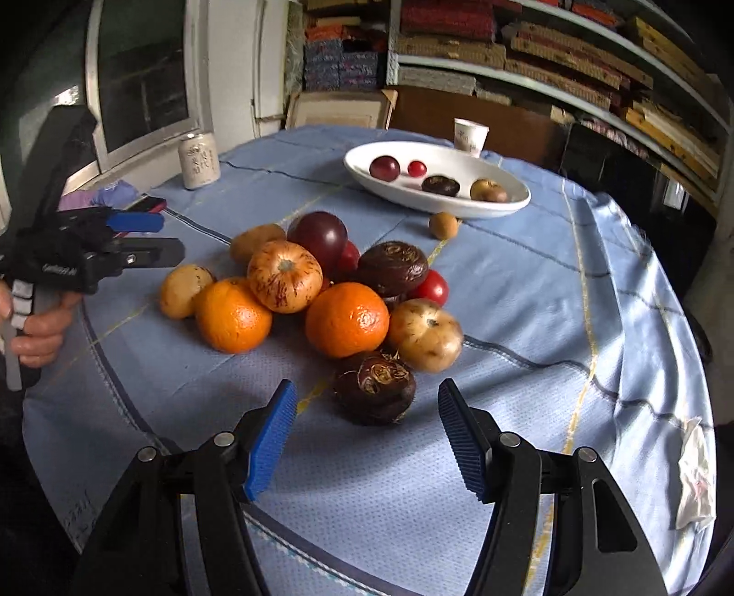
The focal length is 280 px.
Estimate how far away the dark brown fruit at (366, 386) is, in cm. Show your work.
True size ≈ 3.8 cm
Endpoints: (337, 375), (410, 403)
Apparent size = √((410 − 337)² + (403 − 375)²) = 78 px
Distance from the camera = focal length × true size / apparent size = 280 × 3.8 / 78 = 13.6 cm
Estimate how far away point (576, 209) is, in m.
0.400
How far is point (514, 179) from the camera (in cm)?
34.8
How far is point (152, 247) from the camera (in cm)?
12.9
